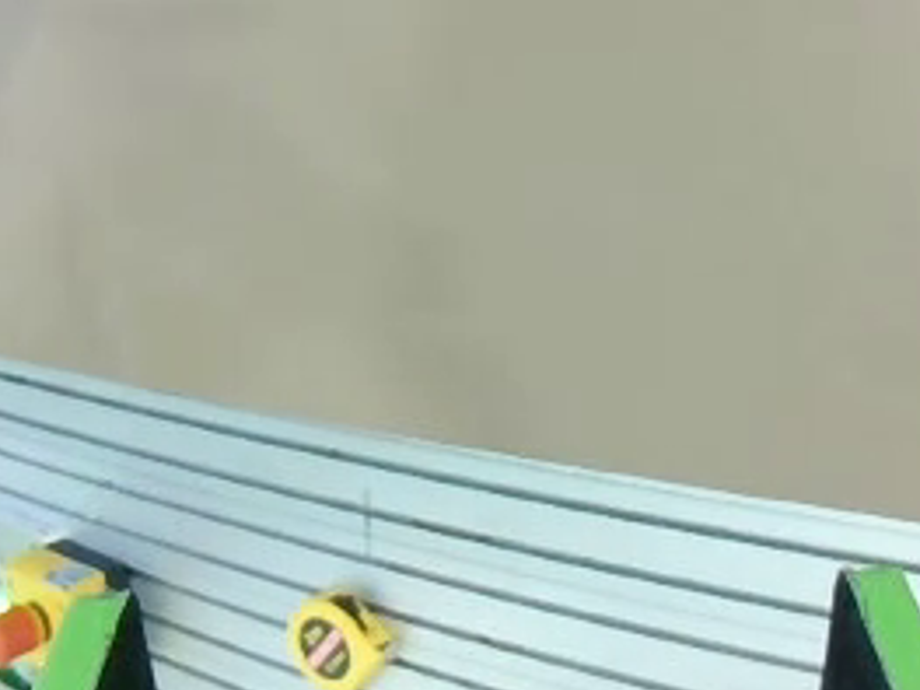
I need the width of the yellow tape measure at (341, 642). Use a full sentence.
Measured across, the yellow tape measure at (341, 642) comes to 5.7 cm.
